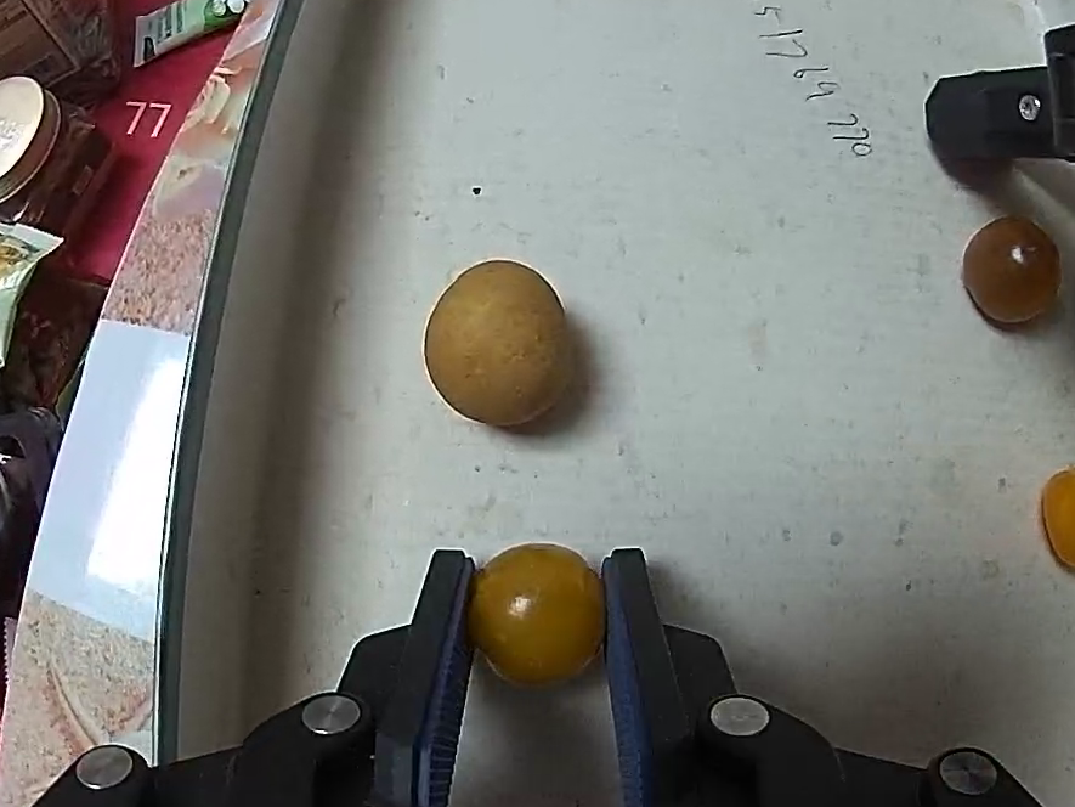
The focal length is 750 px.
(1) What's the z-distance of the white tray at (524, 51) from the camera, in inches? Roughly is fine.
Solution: Roughly 6 in from the viewpoint.
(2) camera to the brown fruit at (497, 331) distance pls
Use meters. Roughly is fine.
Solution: Roughly 0.12 m from the viewpoint.
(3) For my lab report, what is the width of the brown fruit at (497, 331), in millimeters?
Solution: Best guess: 24 mm.
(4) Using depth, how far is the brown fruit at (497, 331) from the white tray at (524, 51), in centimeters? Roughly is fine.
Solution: Around 8 cm, point to point.
